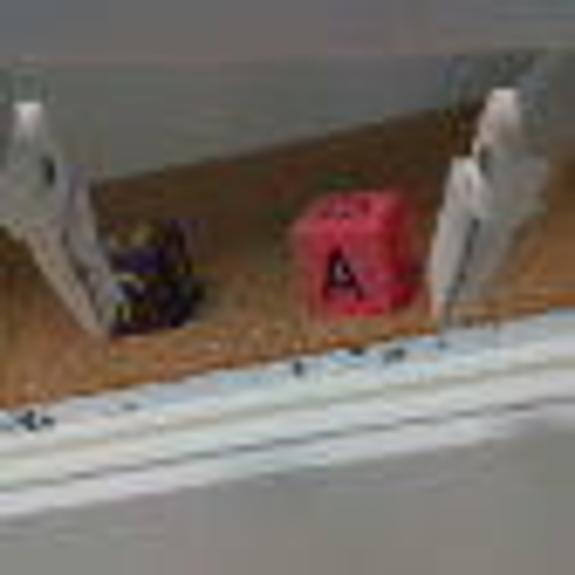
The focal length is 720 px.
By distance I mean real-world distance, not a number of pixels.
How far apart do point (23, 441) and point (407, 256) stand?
158 millimetres

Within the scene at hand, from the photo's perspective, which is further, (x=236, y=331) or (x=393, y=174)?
(x=393, y=174)

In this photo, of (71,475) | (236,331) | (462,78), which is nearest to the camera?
(71,475)

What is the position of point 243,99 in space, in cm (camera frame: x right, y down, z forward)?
(-3.8, -14.1, 53.6)

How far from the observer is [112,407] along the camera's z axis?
268mm

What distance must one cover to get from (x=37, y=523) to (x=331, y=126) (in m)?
0.384

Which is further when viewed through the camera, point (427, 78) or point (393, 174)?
point (427, 78)

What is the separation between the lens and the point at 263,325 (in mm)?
278

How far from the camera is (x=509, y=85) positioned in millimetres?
517

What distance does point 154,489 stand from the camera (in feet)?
0.734

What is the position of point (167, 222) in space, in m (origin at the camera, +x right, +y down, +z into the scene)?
(-0.053, -0.028, 0.302)

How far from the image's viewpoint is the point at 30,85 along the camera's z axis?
1.787 feet

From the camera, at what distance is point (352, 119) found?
0.535 m

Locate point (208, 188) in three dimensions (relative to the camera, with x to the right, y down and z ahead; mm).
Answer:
(-56, -66, 471)

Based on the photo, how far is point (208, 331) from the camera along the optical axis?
284mm

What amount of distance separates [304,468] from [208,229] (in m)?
0.207

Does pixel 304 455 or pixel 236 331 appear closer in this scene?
pixel 304 455

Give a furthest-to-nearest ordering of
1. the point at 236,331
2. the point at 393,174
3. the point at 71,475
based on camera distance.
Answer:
the point at 393,174, the point at 236,331, the point at 71,475

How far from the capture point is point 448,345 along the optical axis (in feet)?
0.825

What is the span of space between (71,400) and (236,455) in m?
0.076

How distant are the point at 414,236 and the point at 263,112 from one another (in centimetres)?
25.3

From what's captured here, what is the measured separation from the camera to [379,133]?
1.629 ft
